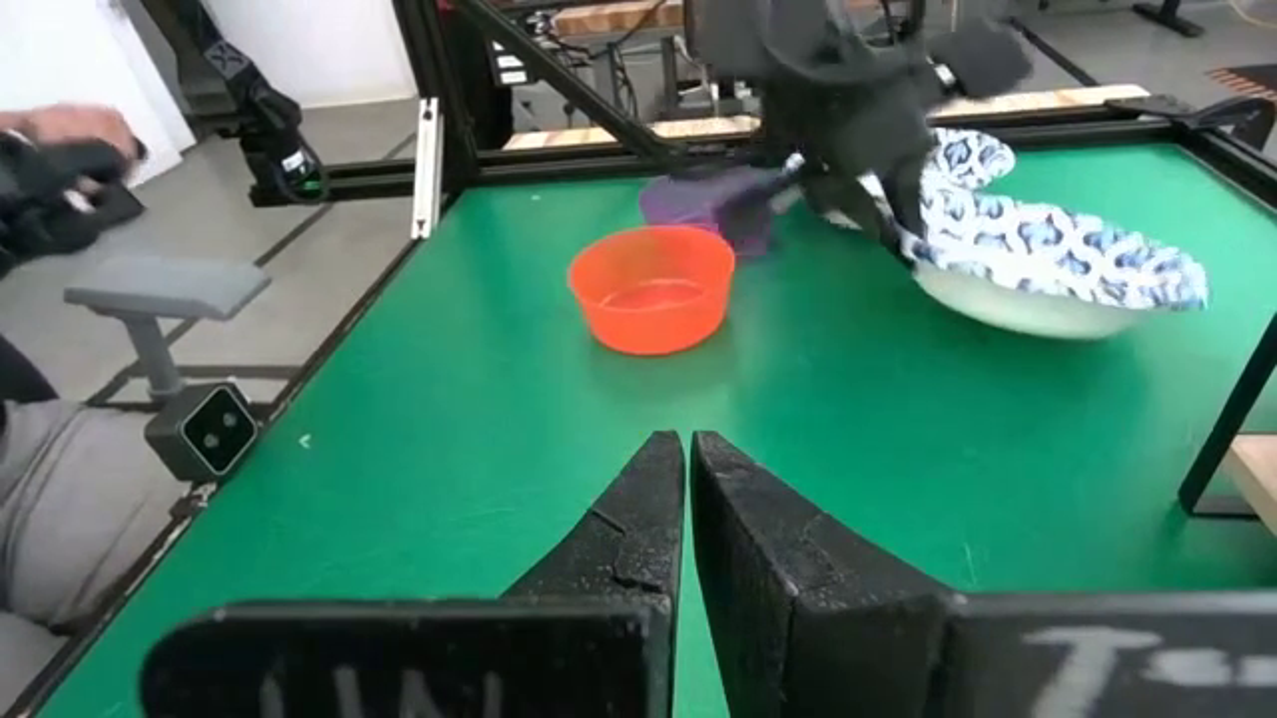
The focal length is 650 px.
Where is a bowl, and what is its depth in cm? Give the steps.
Pixel: (649, 278)
Opposite edges: (571, 290), (729, 290)
Size in pixels = 729 − 571 = 158 px
Actual size ≈ 12.0 cm
Depth = focal length × actual size / size in pixels = 650 × 12.0 / 158 = 49.4 cm
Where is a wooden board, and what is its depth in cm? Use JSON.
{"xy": [1084, 96], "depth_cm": 74.8}
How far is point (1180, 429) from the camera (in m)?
0.35
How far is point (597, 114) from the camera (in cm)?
76.0
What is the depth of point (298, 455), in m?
0.44
